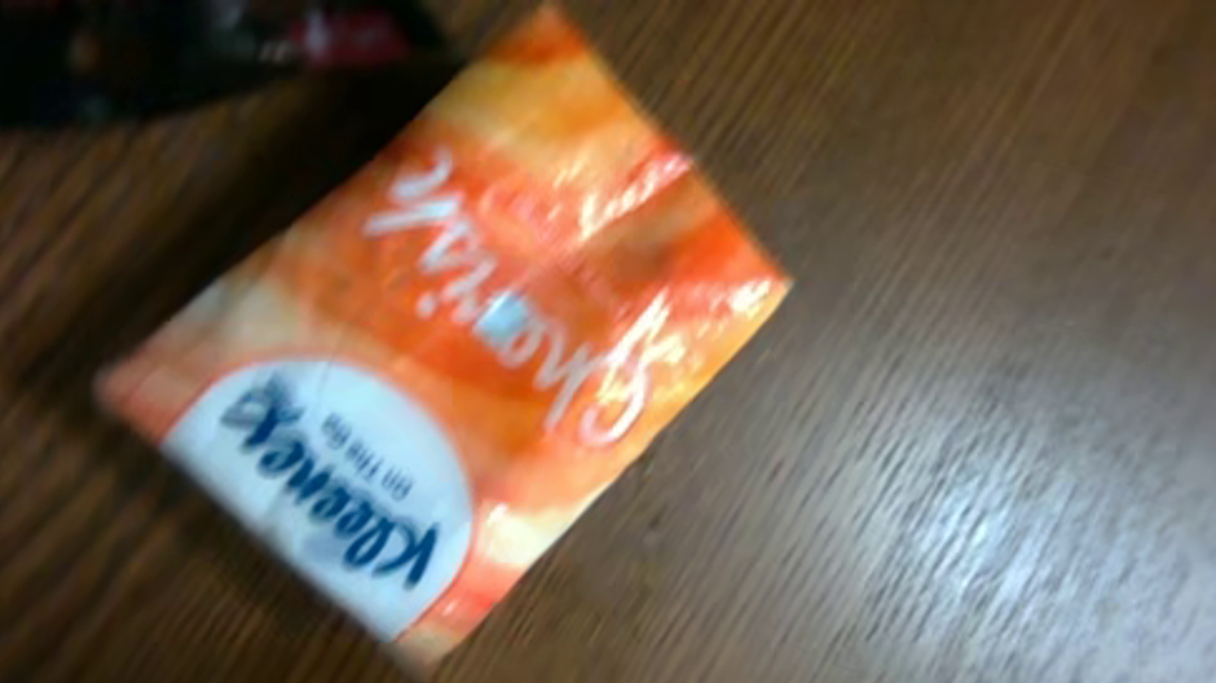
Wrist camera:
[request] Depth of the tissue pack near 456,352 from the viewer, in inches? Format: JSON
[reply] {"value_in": 4.0}
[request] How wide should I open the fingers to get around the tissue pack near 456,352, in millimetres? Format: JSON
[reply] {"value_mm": 50}
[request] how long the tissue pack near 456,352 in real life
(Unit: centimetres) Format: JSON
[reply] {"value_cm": 7.3}
